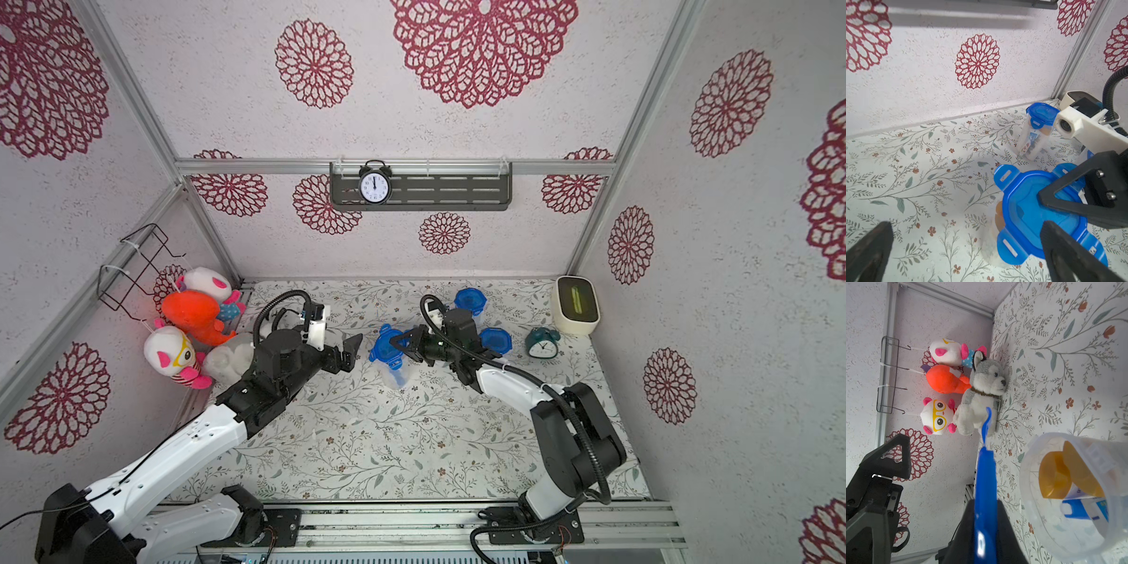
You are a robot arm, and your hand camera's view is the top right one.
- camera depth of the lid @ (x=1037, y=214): 0.17 meters
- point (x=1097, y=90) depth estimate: 0.72 meters
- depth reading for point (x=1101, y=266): 0.07 meters
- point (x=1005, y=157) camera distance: 0.49 meters
